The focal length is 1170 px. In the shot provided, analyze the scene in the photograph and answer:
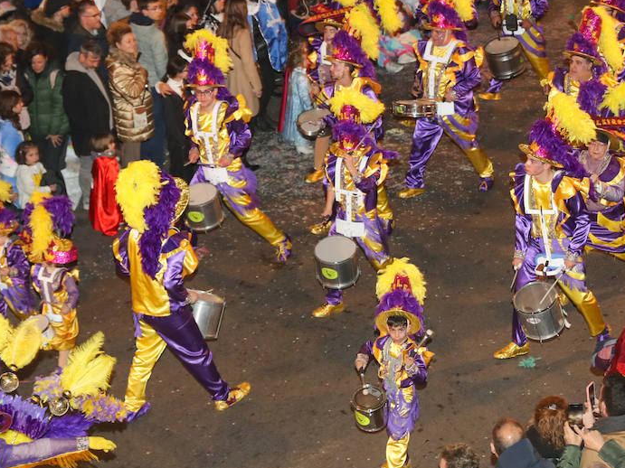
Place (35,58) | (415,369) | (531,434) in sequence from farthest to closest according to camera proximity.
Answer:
(35,58), (415,369), (531,434)

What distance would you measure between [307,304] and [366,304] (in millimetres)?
535

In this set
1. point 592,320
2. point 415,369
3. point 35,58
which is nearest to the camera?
point 415,369

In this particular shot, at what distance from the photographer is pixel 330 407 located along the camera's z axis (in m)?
9.32

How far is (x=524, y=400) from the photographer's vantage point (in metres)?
9.20

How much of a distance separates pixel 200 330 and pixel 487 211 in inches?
158

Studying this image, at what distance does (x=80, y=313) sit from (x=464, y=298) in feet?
11.5

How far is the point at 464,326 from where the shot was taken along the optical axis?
1019 cm

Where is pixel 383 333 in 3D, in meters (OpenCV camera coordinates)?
(0.49, 0.68, 7.92)

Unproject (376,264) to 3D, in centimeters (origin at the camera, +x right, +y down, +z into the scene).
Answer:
(56, 26, 1010)

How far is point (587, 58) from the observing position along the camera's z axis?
10.7 m

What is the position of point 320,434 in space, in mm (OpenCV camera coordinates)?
(65, 1546, 9049)

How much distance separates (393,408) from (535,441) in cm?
158

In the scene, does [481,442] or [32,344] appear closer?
[32,344]

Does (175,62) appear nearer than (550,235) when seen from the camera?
No

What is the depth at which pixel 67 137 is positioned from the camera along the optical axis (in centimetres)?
1189

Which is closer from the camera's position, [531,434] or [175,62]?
[531,434]

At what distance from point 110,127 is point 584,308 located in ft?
16.4

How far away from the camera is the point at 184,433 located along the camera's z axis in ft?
30.1

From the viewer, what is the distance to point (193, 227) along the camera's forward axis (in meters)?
10.5

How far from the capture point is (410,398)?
315 inches

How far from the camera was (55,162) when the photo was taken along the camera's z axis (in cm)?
1182

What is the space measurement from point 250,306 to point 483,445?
111 inches
